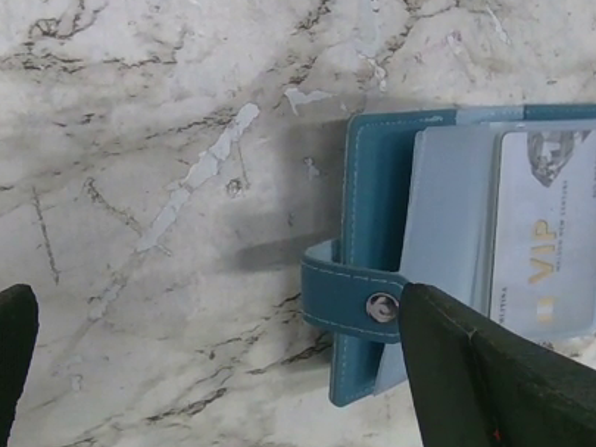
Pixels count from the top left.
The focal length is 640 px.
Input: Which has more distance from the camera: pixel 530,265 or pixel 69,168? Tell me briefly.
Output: Comparing pixel 530,265 and pixel 69,168, the more distant object is pixel 530,265.
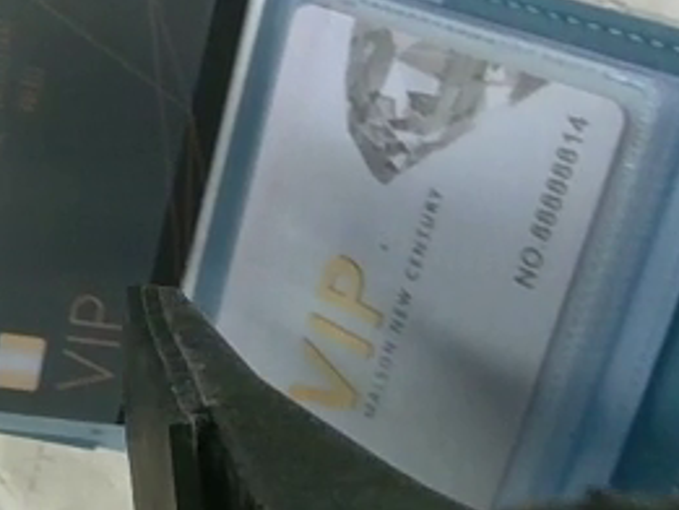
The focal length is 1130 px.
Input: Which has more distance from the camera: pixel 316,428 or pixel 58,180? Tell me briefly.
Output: Comparing pixel 316,428 and pixel 58,180, the more distant object is pixel 58,180.
